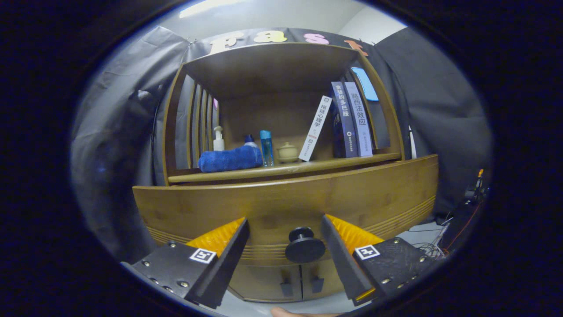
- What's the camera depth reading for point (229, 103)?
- 23.2 inches
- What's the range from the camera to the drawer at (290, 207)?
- 5.9 inches
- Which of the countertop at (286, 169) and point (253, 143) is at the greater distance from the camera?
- Point (253, 143)
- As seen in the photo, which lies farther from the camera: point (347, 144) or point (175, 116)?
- Point (347, 144)
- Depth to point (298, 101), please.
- 23.8 inches
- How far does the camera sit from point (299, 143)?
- 24.0 inches
